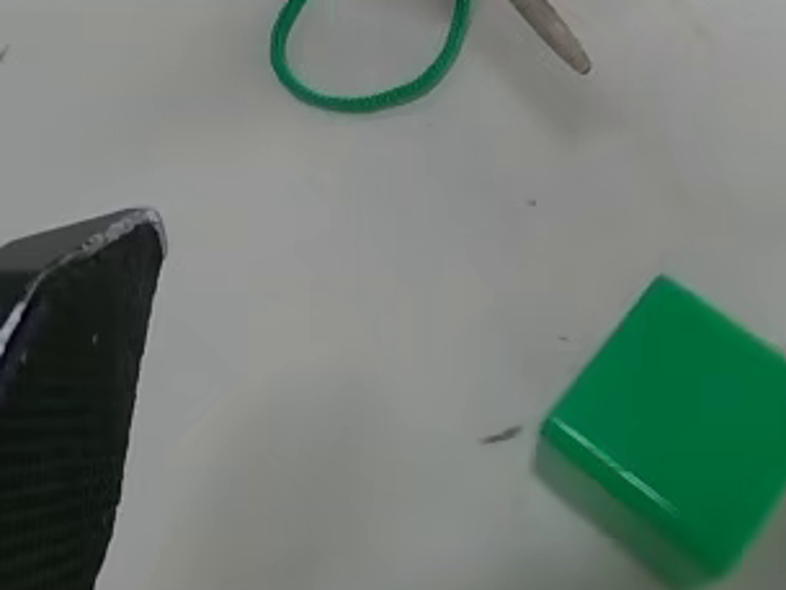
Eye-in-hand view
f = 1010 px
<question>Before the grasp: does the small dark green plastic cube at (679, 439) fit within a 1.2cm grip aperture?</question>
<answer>no</answer>
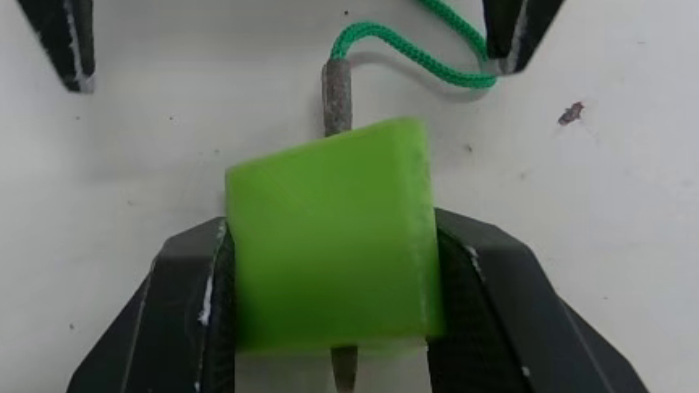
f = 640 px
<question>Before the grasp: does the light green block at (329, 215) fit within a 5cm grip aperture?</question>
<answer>yes</answer>
